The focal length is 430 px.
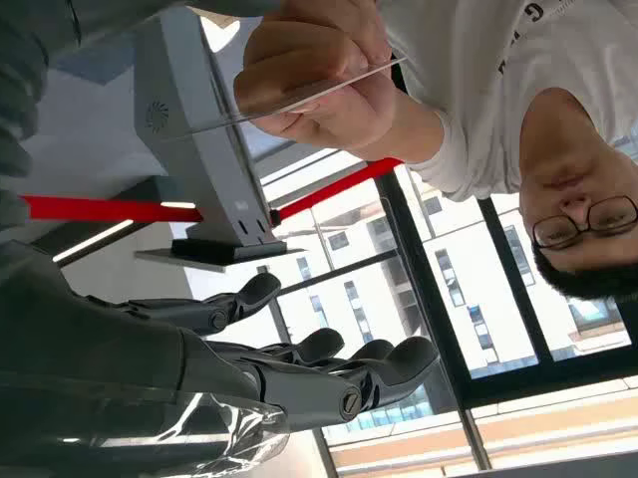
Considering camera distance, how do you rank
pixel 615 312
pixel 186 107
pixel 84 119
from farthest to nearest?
pixel 615 312 > pixel 84 119 > pixel 186 107

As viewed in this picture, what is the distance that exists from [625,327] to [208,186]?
3200 mm

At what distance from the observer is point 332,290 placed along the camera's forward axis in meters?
4.047

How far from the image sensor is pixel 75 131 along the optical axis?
2.264 m

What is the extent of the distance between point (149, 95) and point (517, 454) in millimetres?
3812

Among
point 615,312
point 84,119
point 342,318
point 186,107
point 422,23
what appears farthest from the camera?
point 342,318

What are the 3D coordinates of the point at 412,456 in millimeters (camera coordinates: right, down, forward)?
(851, 1990, 3872)

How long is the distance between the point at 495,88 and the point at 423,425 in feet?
12.090

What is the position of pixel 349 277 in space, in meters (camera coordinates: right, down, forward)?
(0.281, 0.356, 3.981)

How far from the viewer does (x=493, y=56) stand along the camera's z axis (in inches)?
29.55

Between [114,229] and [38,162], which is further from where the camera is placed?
[114,229]

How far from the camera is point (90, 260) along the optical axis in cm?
343.1

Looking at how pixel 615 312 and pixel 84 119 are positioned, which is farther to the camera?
pixel 615 312

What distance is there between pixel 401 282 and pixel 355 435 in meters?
1.573

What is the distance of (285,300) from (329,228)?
833mm

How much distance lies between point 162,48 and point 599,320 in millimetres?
3352

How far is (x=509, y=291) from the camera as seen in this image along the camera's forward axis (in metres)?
3.366

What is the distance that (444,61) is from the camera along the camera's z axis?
2.599 ft

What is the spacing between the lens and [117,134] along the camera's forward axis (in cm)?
244.7

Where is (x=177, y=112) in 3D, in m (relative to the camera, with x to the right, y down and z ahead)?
(-0.424, -0.382, 1.293)

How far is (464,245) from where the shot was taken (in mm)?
3490

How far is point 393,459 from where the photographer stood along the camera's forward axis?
155.28 inches

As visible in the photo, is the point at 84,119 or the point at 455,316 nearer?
the point at 84,119
